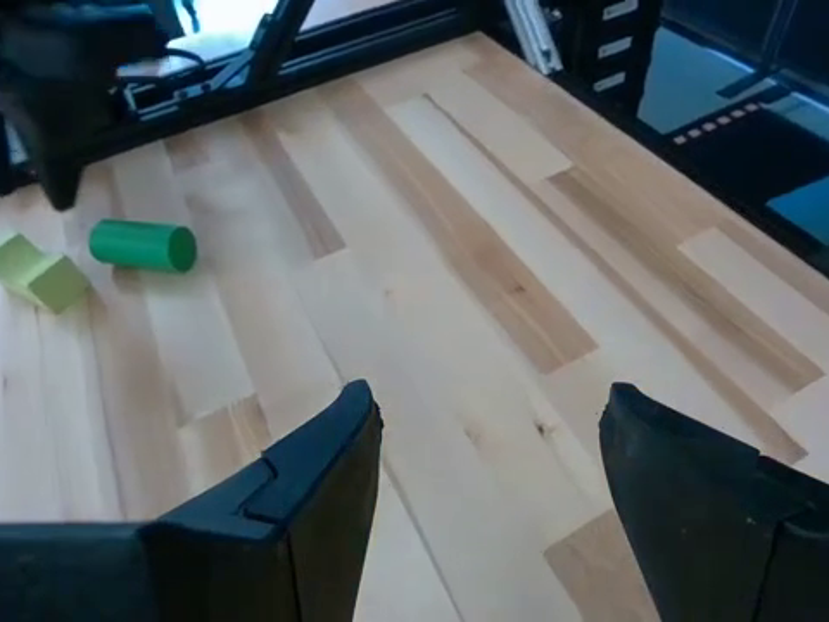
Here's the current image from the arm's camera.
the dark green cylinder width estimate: 28 mm
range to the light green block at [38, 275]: 340 mm
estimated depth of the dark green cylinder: 357 mm
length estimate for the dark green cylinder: 66 mm
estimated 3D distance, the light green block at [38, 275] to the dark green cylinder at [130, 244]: 55 mm
